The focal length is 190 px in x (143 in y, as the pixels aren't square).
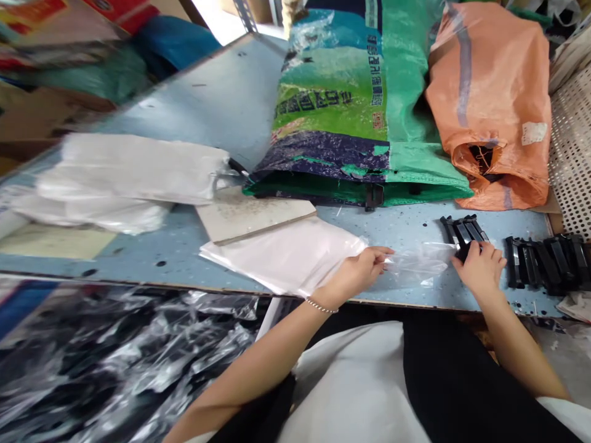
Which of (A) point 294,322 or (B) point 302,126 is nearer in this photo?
(A) point 294,322

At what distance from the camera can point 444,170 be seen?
0.357m

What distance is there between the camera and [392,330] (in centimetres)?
37.5

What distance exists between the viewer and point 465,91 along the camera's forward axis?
378mm

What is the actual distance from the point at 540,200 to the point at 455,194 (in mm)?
291

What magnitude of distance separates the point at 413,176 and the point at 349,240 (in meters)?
0.236

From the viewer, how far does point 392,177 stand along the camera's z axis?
1.256ft

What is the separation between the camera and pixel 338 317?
56.5 cm

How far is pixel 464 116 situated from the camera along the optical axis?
1.293ft

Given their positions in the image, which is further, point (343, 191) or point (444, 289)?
point (343, 191)

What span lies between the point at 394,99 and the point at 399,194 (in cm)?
32.1

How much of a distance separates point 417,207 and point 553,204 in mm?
442

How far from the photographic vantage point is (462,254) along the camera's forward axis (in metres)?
0.337

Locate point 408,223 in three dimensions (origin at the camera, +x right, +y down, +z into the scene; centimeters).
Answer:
(25.1, 0.7, 43.1)

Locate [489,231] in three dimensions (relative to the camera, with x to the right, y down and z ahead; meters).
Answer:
(0.486, 0.036, 0.366)

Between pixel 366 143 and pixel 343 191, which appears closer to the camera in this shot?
pixel 366 143

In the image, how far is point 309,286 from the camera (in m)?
0.421

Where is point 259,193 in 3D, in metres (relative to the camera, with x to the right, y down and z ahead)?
(-0.066, -0.077, 0.511)

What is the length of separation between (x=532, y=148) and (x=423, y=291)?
635 mm

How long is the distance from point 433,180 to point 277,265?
0.404 metres

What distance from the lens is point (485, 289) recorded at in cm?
24.5
